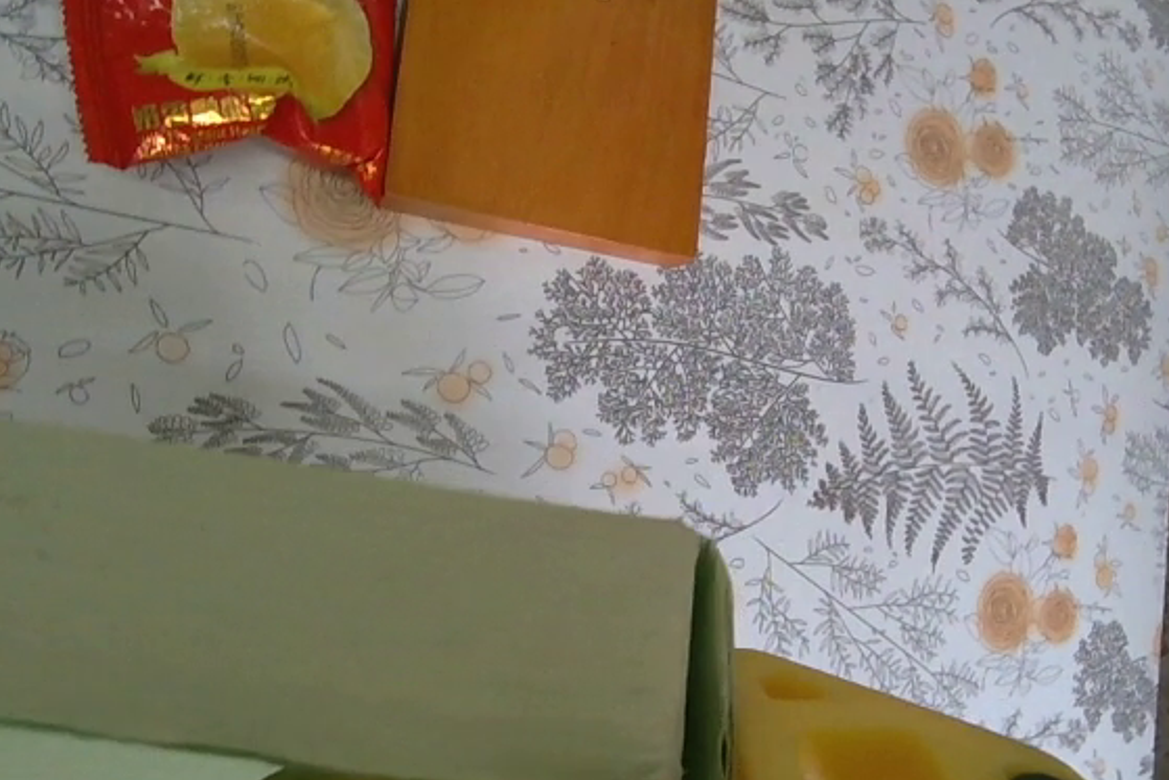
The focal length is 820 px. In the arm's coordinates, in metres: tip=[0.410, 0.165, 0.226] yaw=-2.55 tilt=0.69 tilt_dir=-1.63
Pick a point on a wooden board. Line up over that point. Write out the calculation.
Wooden board: at (551, 57)
Where the gripper would land: (382, 539)
Error right in the image ~ 0.053 m
Error up in the image ~ 0.173 m
Image right, in the arm's axes = (cos(yaw), sin(yaw)) = (cos(-2.55), sin(-2.55)) = (-0.830, -0.558)
Image up, in the arm's axes = (-sin(yaw), cos(yaw)) = (0.558, -0.830)
Move = error right * image right + error up * image up = 0.053 * (-0.830, -0.558) + 0.173 * (0.558, -0.830) = (0.053, -0.173) m
Target = tip + move = (0.410, 0.165) + (0.053, -0.173) = (0.463, -0.008) m
Length of the move = sqrt(0.053**2 + (-0.173)**2) = 0.181 m
Lined up to begin with (within 0.02 m)? 0.181 >= 0.02, so no
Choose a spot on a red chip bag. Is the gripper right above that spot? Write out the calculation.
Red chip bag: at (216, 47)
Where the gripper would land: (382, 539)
Error right in the image ~ -0.055 m
Error up in the image ~ 0.154 m
Image right, in the arm's axes = (cos(yaw), sin(yaw)) = (cos(-2.55), sin(-2.55)) = (-0.830, -0.558)
Image up, in the arm's axes = (-sin(yaw), cos(yaw)) = (0.558, -0.830)
Move = error right * image right + error up * image up = -0.055 * (-0.830, -0.558) + 0.154 * (0.558, -0.830) = (0.132, -0.097) m
Target = tip + move = (0.410, 0.165) + (0.132, -0.097) = (0.542, 0.068) m
Length of the move = sqrt(0.132**2 + (-0.097)**2) = 0.164 m
Lined up (within 0.02 m)? 0.164 >= 0.02, so no
